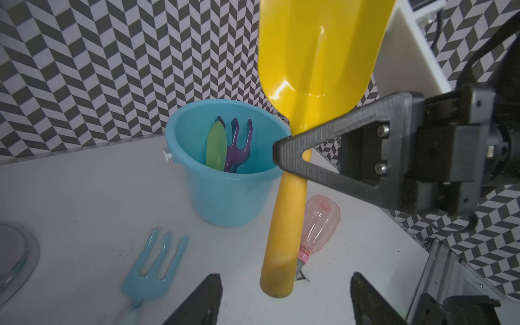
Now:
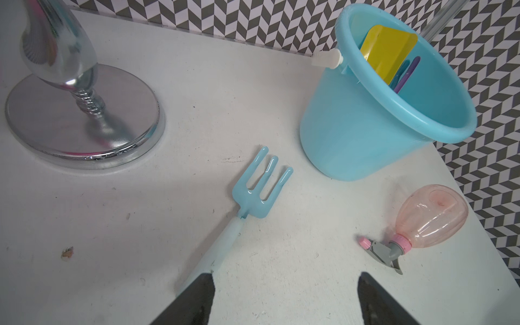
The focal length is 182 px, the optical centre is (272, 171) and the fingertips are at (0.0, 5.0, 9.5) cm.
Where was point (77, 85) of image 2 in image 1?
out of view
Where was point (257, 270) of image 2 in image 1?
out of view
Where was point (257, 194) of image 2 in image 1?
[154, 276]
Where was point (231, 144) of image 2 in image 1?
[121, 240]
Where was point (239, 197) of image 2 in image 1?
[133, 288]
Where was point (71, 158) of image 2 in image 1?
out of view
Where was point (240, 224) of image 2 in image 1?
[133, 316]
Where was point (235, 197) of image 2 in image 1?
[127, 291]
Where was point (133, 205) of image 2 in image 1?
out of view
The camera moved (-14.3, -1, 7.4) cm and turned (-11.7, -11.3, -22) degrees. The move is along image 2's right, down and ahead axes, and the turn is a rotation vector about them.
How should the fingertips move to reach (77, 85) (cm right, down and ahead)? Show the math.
Match in image 1: out of view, so can't triangulate
Estimated depth ~ 18.0 cm
Right of the camera ~ -19.3 cm
Down from the camera ~ -8.0 cm
Offset = (right, down, depth) - fingertips = (-19.3, -8.0, 18.0) - (0.0, 5.0, 9.5) = (-19.3, -13.0, 8.5) cm
Is that point where the fingertips would close? no
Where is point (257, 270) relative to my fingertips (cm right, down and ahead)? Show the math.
Match in image 1: out of view, so can't triangulate
Estimated depth ~ 24.1 cm
Right of the camera ~ -2.0 cm
Down from the camera ~ 12.3 cm
Offset = (right, down, depth) - fingertips = (-2.0, 12.3, 24.1) - (0.0, 5.0, 9.5) = (-2.0, 7.3, 14.6) cm
Is that point where the fingertips would close? no
